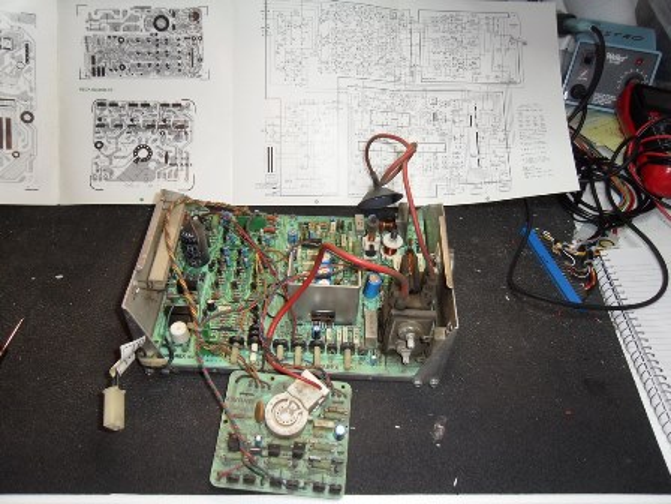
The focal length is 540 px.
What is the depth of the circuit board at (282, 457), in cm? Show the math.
Opposite edges: (219, 426), (349, 441)
Actual size ≈ 11.8 cm
Size in pixels = √((349 - 219)² + (441 - 426)²) = 131 px
Depth = focal length · actual size / size in pixels = 540 · 11.8 / 131 = 48.6 cm
